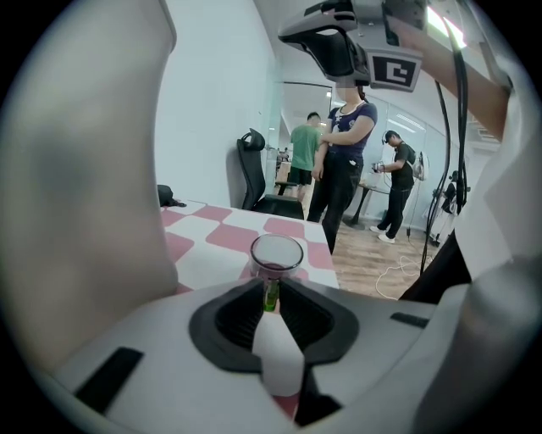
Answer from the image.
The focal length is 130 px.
**Distance of the table at (254, 227) from the lens?**
About 10.0 inches from the camera.

**Distance of the spot at (317, 272) from the lens?**
About 6.4 inches from the camera.

**Distance of the spot at (360, 221) from the lens?**
About 93.2 inches from the camera.

**Distance of the spot at (284, 187) from the lens?**
About 56.5 inches from the camera.

**Distance of the spot at (327, 273) from the lens?**
About 6.4 inches from the camera.

